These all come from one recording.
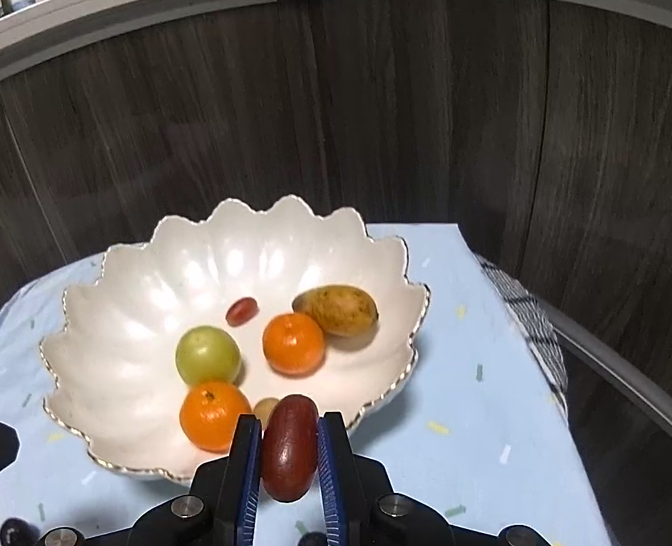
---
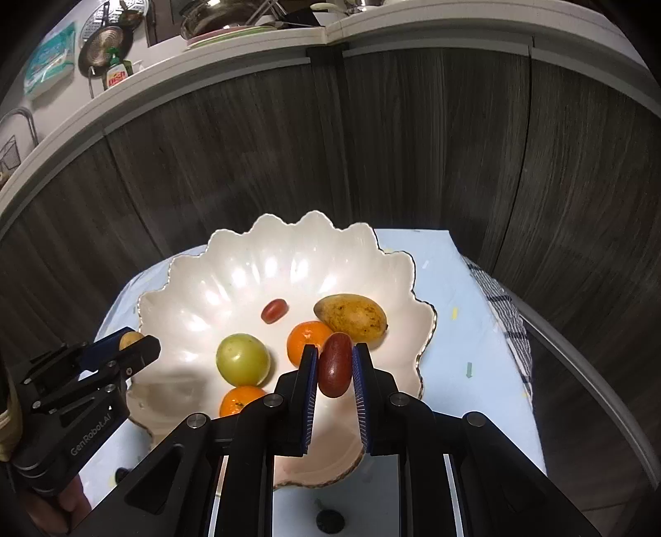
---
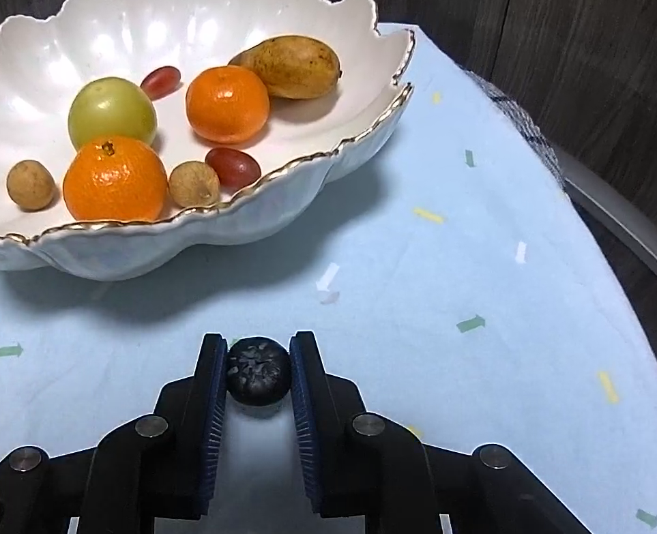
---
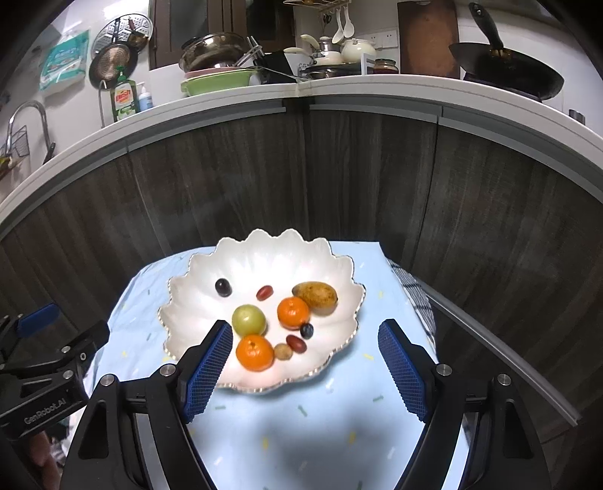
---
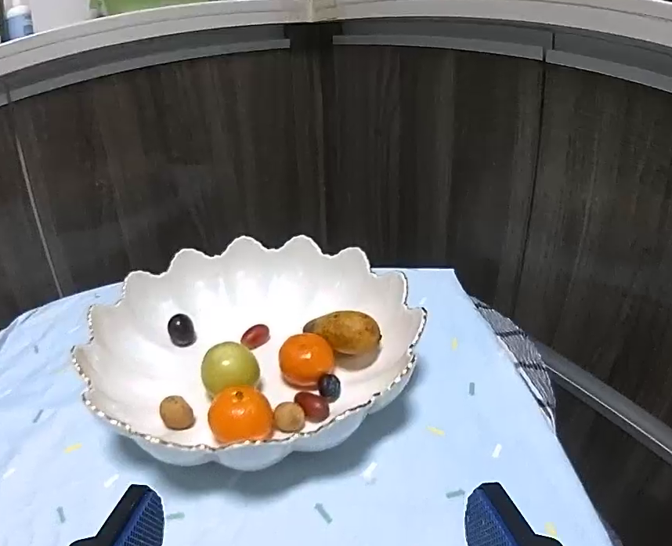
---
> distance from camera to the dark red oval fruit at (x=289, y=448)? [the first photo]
~0.107 metres
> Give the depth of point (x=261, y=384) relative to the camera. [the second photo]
~0.214 metres
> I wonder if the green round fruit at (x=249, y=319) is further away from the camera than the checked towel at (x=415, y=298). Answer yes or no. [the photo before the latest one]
no
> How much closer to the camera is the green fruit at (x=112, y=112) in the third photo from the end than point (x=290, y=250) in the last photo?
0.329 metres
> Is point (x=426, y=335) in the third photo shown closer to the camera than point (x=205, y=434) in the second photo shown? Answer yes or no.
no
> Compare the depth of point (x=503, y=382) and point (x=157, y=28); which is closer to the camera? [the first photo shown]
point (x=503, y=382)
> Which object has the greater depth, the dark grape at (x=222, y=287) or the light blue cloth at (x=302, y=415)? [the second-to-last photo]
the dark grape
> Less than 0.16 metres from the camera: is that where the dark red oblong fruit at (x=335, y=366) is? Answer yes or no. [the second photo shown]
yes
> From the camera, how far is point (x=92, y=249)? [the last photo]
~0.606 metres
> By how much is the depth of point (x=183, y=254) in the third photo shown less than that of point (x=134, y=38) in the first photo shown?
0.256 metres
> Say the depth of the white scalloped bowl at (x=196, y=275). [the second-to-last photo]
~0.361 metres
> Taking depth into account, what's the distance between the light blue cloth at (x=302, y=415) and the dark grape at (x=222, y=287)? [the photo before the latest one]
~0.235 metres
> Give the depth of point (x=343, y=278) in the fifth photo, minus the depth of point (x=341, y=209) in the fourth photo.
-0.112 metres
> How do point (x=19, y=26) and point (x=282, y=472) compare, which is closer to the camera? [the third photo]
point (x=282, y=472)
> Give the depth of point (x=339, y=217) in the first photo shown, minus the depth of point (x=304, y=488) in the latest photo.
0.063 metres
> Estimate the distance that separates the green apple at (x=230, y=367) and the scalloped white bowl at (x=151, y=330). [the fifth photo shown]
~0.126 metres
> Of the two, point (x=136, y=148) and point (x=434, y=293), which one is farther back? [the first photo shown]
point (x=136, y=148)
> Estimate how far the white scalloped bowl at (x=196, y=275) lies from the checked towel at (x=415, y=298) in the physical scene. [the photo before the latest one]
~0.369 metres
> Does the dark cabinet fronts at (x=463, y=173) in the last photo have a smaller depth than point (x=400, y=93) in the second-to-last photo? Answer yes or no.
no
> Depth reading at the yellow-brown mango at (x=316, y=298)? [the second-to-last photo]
~0.310 metres
